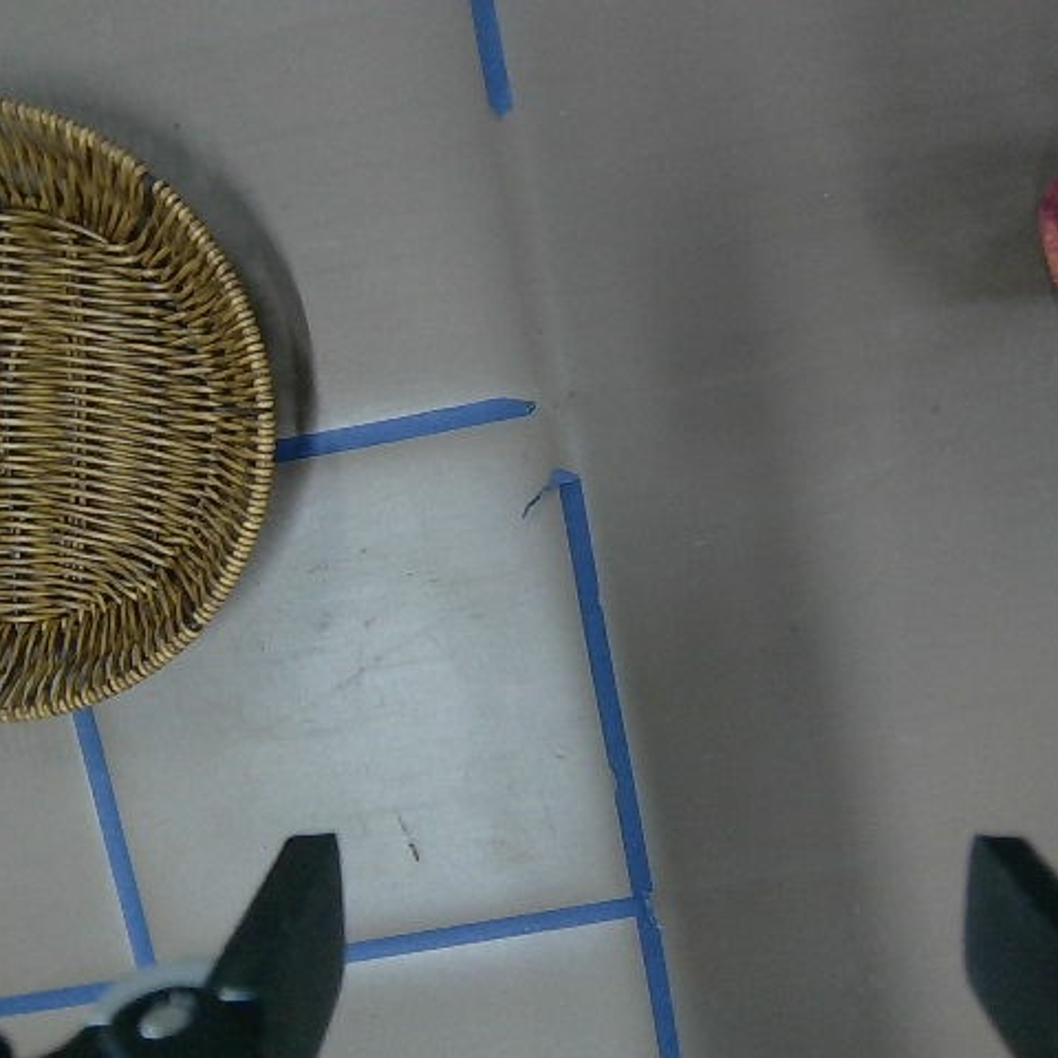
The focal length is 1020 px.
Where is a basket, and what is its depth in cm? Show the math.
Location: (36, 292)
Edges: (56, 115), (56, 713)
Apparent size = 713 - 115 = 598 px
True size ≈ 23.9 cm
Distance from the camera = focal length × true size / apparent size = 1020 × 23.9 / 598 = 40.8 cm
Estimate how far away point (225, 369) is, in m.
0.427
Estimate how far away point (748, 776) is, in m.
0.464
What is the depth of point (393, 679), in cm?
46.1
